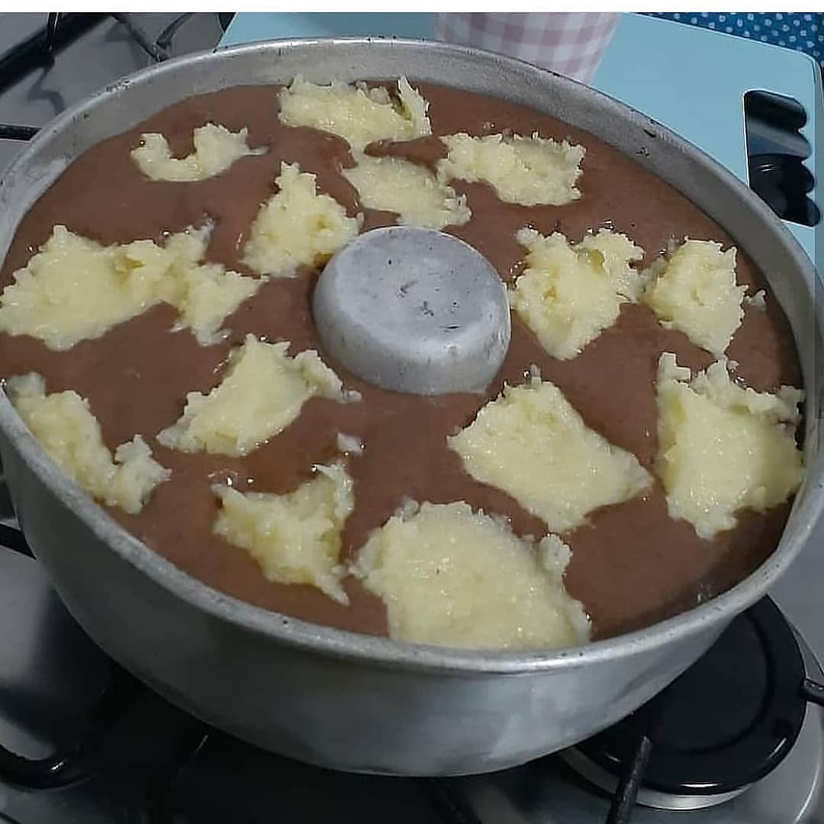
Of the pair the surface at 560,563 and the surface at 761,310, the one farther out is the surface at 761,310.
Of the pair the surface at 661,450 and the surface at 107,560, the one farther out is the surface at 661,450.
Between the stove burner seen at 710,720 and the surface at 761,310, the distance is 5.6 inches.
The stove burner seen at 710,720 has a depth from the camera of 21.3 inches.
The surface at 661,450 and the surface at 560,563 are 2.4 inches apart.
